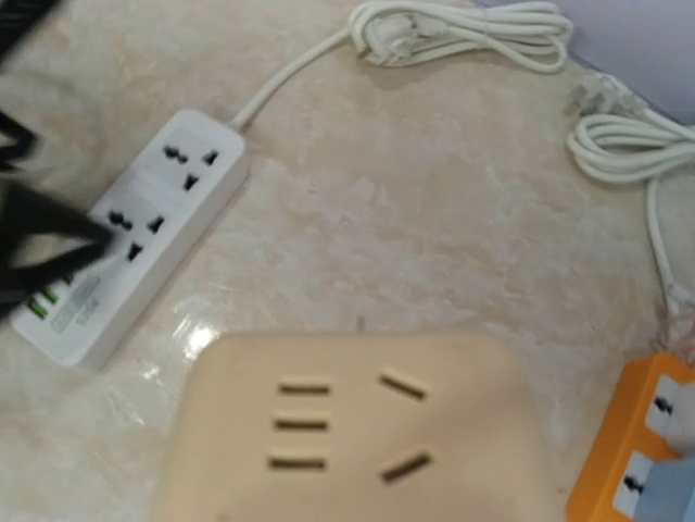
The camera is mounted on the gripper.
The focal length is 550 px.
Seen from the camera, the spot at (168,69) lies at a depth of 358 millimeters.
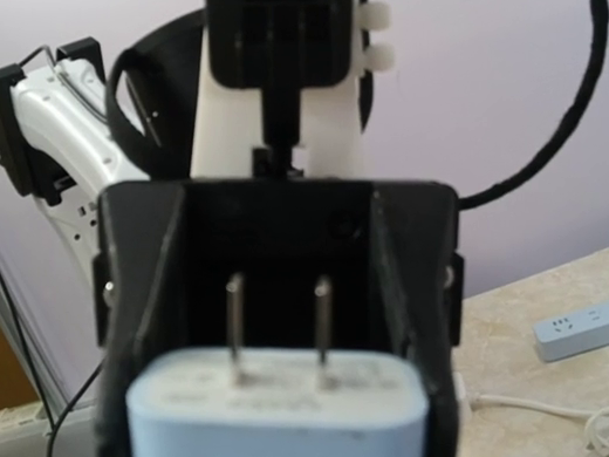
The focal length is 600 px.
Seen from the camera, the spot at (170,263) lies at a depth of 114 millimeters.
